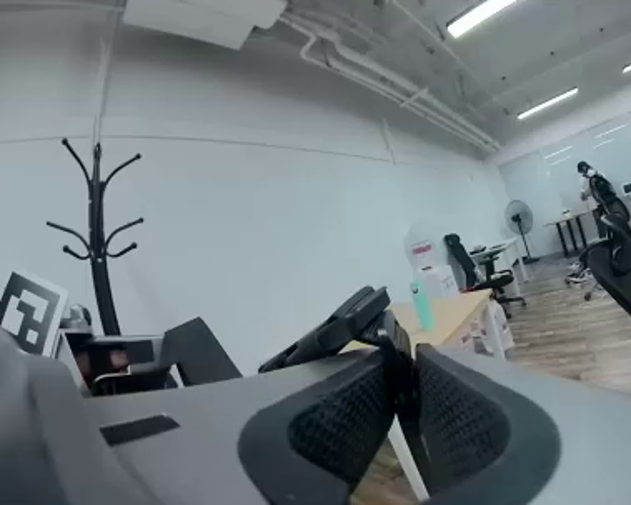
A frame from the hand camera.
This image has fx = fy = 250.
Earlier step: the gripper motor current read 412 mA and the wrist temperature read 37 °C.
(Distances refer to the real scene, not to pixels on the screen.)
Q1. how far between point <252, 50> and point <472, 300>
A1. 286 cm.

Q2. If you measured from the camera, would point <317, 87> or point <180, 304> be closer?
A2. Point <180, 304>.

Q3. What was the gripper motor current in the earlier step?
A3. 412 mA

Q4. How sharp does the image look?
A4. The image looks somewhat soft, with little fine detail in the background.

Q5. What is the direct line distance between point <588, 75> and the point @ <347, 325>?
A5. 656 cm.

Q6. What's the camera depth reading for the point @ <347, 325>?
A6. 10 cm.

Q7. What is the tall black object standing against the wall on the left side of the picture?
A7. It is a coat rack with curved hooks.

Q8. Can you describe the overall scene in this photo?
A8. This is an office-like room with white walls, a wood-look floor and exposed pipes along the ceiling. Desks, office chairs and a standing fan are on the right, with a person in the far background. Dark gripper fingers fill the lower middle of the view.

